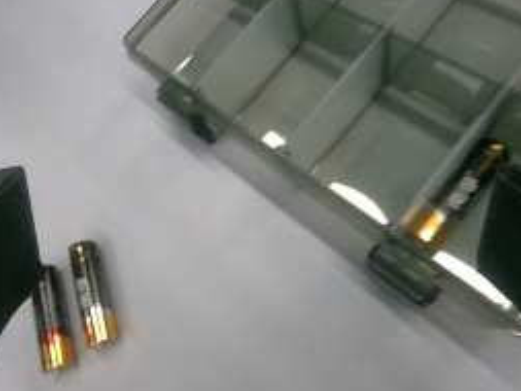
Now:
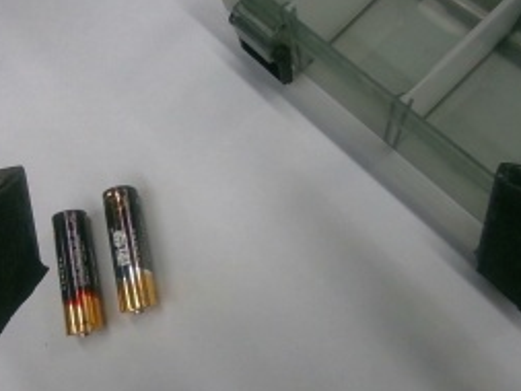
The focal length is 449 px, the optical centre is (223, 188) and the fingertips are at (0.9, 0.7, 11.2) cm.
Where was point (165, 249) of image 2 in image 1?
[122, 291]
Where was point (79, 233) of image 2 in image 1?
[50, 284]
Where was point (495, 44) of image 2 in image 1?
[370, 97]
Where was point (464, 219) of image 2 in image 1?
[358, 239]
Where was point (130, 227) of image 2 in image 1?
[92, 274]
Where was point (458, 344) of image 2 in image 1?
[364, 346]
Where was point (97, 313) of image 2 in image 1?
[68, 351]
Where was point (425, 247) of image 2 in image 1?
[331, 267]
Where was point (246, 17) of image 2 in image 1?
[167, 98]
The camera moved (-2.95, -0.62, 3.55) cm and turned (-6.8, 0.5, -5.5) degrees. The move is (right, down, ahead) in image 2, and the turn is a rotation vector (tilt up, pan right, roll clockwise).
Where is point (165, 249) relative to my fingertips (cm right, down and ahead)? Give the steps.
In image 1: (122, 291)
Lens distortion: small
With the camera's turn undone = (122, 291) rotated by (6.8, -0.5, 5.5) degrees = (113, 226)
Disparity in x = 113 - 165 = -52 px
Pixels from centre = 113 - 223 = -110 px
Depth = (focal length * move right - pixels from centre * move ahead) / disparity = (449 * (-2.95) - (-110) * 3.55) / (-52) = (-1324.55 - (-390.5)) / (-52) = -934.05 / (-52) = 18.0 cm
Right of the camera = (x - centre x) * depth / focal length = (165 - 223) * 18.0 / 449 = -2.3 cm
Down from the camera = (y - centre y) * depth / focal length = (249 - 188) * 18.0 / 449 = 2.4 cm
From the fingertips = (right, down, depth) - fingertips = (-2.3, 2.4, 18.0) - (0.9, 0.7, 11.2) = (-3.2, 1.7, 6.8) cm
Between the fingers? no
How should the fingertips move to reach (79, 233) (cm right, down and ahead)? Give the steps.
In image 1: (50, 284)
Lens distortion: small
With the camera's turn undone = (50, 284) rotated by (6.8, -0.5, 5.5) degrees = (42, 213)
Disparity in x = 42 - 79 = -37 px
Pixels from centre = 42 - 223 = -181 px
Depth = (focal length * move right - pixels from centre * move ahead) / disparity = (449 * (-2.95) - (-181) * 3.55) / (-37) = (-1324.55 - (-642.55)) / (-37) = -682 / (-37) = 18.4 cm
Right of the camera = (x - centre x) * depth / focal length = (79 - 223) * 18.4 / 449 = -5.9 cm
Down from the camera = (y - centre y) * depth / focal length = (233 - 188) * 18.4 / 449 = 1.8 cm
From the fingertips = (right, down, depth) - fingertips = (-5.9, 1.8, 18.4) - (0.9, 0.7, 11.2) = (-6.8, 1.1, 7.2) cm
Between the fingers? no
